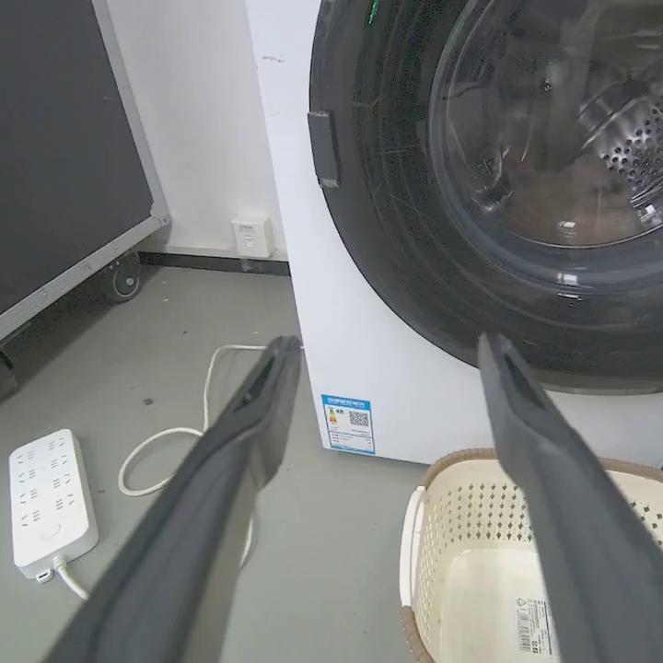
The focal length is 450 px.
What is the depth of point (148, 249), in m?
1.249
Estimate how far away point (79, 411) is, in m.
0.815
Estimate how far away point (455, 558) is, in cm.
55.1
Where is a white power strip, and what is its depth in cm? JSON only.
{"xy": [55, 532], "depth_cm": 58.1}
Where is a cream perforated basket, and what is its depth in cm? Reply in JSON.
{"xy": [477, 620], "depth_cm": 49.6}
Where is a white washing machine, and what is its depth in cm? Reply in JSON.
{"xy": [653, 185], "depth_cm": 39.7}
